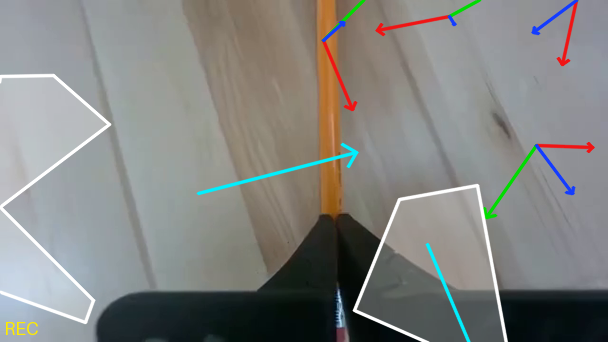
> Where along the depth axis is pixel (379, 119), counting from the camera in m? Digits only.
0.108
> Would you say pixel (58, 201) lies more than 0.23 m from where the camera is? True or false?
False
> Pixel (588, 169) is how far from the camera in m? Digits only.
0.101
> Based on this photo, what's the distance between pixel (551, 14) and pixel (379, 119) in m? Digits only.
0.070
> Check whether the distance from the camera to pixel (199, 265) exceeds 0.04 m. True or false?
True
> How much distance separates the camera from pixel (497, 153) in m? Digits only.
0.104
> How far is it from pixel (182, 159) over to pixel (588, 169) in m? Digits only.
0.139
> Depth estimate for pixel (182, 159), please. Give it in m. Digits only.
0.112
